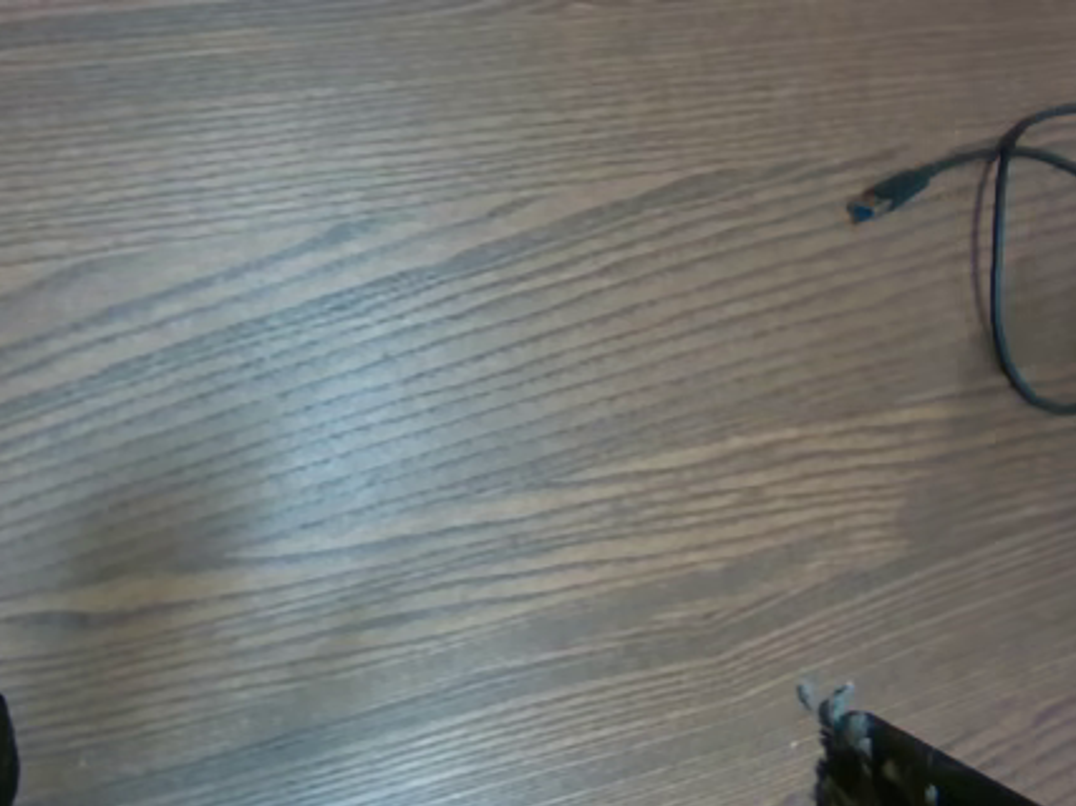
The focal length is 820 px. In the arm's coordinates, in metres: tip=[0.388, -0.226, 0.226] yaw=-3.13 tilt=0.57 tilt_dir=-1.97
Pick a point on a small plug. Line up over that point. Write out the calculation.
Small plug: pixel (893, 190)
Going straight down, the gripper lands at: (284, 576)
Error right in the image ≈ 0.283 m
Error up in the image ≈ 0.181 m
Image right, in the arm's axes = (cos(yaw), sin(yaw)) = (cos(-3.13), sin(-3.13)) = (-1.000, -0.012)
Image up, in the arm's axes = (-sin(yaw), cos(yaw)) = (0.012, -1.000)
Move = error right × image right + error up × image up = 0.283 × (-1.000, -0.012) + 0.181 × (0.012, -1.000) = (-0.281, -0.184) m
Target = tip + move = (0.388, -0.226) + (-0.281, -0.184) = (0.107, -0.410) m
Length of the move = √((-0.281)² + (-0.184)²) = 0.336 m
Lined up already (within 0.02 m)? 0.336 ≥ 0.02, so no
